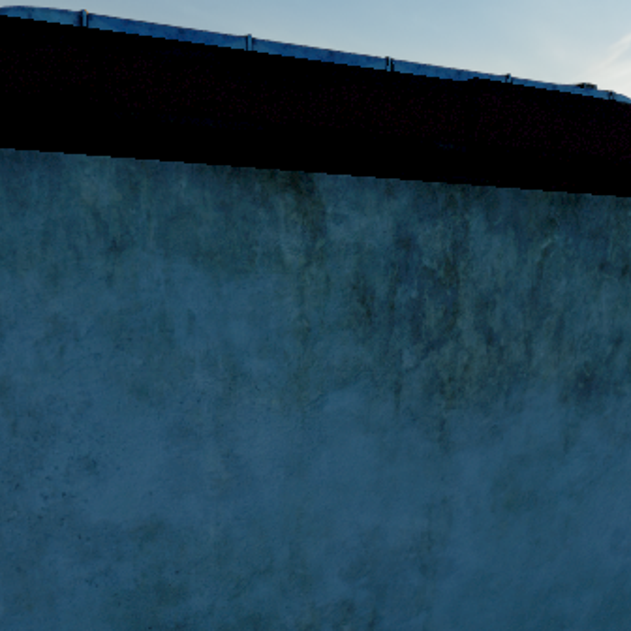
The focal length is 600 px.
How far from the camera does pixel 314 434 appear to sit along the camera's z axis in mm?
1900

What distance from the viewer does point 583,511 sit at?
2182 millimetres

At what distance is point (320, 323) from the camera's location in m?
1.82

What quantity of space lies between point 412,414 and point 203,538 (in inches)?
29.9

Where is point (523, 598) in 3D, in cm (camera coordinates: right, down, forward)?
(83, 114, 223)

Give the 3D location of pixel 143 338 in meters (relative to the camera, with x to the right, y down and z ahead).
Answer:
(-0.45, 0.07, 1.75)

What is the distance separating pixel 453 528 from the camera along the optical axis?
2.09m

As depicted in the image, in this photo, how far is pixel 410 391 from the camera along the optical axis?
192cm

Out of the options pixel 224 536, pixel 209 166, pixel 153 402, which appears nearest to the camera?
pixel 209 166

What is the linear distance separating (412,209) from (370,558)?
120cm

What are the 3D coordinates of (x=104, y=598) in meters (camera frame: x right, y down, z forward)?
(-0.63, 0.87, 1.90)

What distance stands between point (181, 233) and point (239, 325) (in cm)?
29

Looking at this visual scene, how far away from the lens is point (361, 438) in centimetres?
193

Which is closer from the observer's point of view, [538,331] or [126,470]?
[126,470]

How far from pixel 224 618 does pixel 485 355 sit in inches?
48.6

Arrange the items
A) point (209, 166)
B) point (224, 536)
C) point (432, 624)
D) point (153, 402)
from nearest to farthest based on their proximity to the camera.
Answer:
1. point (209, 166)
2. point (153, 402)
3. point (224, 536)
4. point (432, 624)

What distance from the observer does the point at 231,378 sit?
5.94 ft

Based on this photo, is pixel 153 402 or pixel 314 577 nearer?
pixel 153 402

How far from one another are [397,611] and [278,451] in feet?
2.69

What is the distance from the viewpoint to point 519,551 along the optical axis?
7.12 ft

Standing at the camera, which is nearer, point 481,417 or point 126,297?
point 126,297

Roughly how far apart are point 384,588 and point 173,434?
37.3 inches

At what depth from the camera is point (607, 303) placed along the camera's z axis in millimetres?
1978
